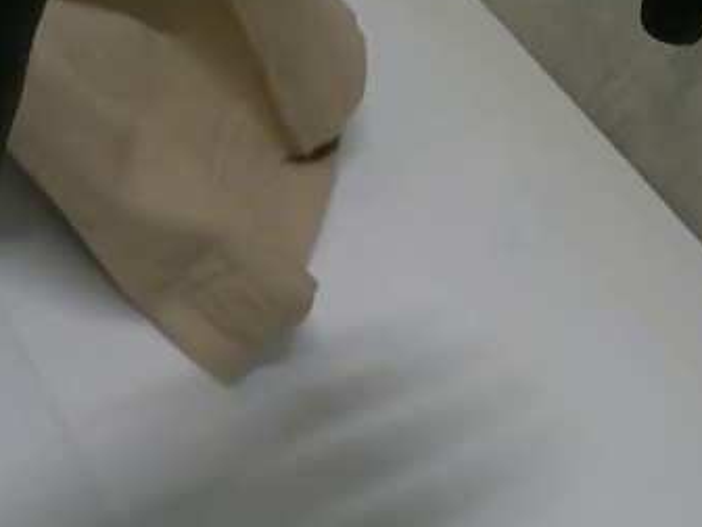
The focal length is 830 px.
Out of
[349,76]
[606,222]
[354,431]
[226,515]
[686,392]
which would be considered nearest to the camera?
[226,515]

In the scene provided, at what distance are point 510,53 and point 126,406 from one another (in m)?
0.533

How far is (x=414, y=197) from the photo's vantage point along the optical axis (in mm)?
429

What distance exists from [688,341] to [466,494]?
0.845 ft

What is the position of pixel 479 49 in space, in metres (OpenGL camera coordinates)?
(0.104, 0.172, -0.658)

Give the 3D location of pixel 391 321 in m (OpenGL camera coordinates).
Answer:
(0.018, -0.024, -0.348)

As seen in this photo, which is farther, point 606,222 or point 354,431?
point 606,222

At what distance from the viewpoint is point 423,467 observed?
29.9cm

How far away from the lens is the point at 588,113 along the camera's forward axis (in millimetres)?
700

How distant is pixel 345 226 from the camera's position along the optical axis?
0.378 meters

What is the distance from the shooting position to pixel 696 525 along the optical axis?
14.31 inches

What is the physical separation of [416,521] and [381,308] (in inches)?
3.90

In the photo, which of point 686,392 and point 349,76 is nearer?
point 349,76

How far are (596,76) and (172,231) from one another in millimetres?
516

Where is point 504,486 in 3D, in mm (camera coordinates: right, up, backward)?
(60, -87, -316)

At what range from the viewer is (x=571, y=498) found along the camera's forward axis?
33.0cm

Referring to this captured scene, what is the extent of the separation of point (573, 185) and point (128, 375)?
38.7cm

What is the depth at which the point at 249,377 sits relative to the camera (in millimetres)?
287

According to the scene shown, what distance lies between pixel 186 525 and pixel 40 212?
0.399ft

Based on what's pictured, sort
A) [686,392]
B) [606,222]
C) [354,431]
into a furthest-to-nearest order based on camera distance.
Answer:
[606,222]
[686,392]
[354,431]

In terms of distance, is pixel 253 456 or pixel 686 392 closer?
pixel 253 456

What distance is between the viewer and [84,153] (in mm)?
270

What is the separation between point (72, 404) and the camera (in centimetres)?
24.6
